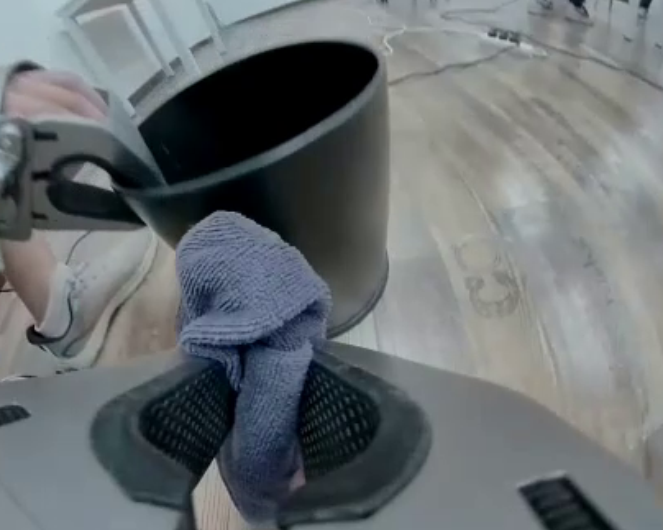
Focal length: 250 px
[INFO] the cloth seen at (248, 292) vs the spot at pixel (437, 173) farther: The spot at pixel (437, 173).
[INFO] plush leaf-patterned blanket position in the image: Not in view.
[INFO] camera range to the spot at pixel (442, 179): 0.400 m.
[INFO] the spot at pixel (301, 376) → the spot at pixel (214, 186) length: 0.085 m.
